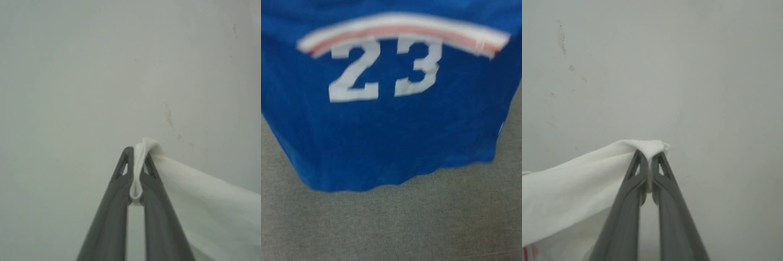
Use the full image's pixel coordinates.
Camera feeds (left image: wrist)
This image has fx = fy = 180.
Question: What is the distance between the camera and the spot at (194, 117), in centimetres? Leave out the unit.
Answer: 57.0

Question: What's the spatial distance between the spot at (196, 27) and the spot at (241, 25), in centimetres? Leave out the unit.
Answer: 18.9

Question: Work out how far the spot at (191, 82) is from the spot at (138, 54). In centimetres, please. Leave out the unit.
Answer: 19.4

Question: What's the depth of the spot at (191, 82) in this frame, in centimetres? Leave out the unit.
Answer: 57.8

